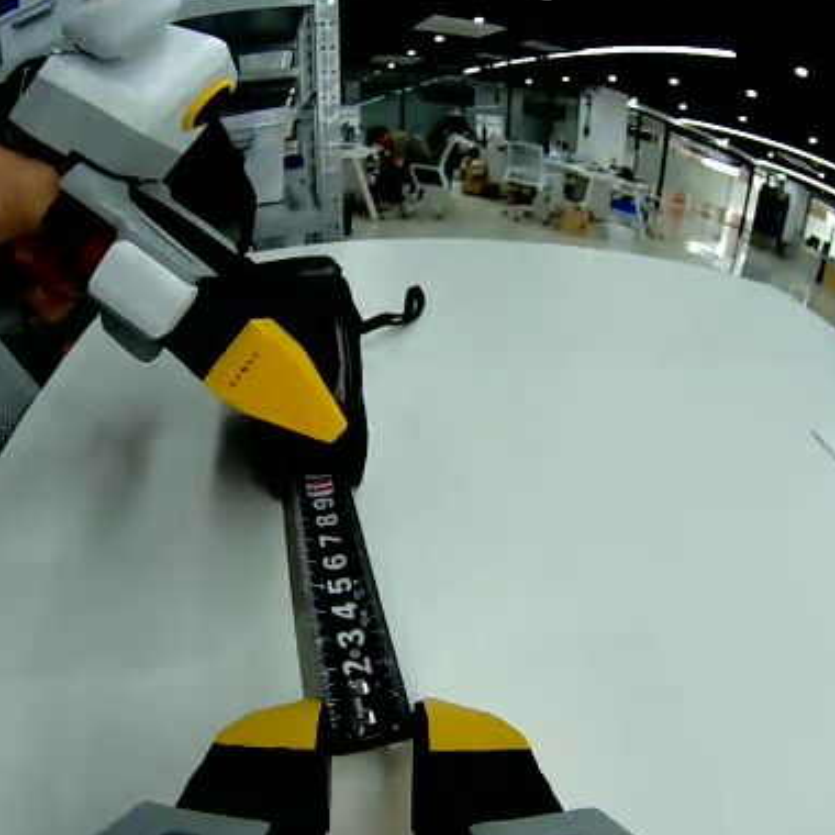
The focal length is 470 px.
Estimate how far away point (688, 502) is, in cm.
19.5
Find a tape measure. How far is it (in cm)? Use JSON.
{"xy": [363, 697], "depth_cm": 11.1}
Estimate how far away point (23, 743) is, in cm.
10.7
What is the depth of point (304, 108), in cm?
107.7
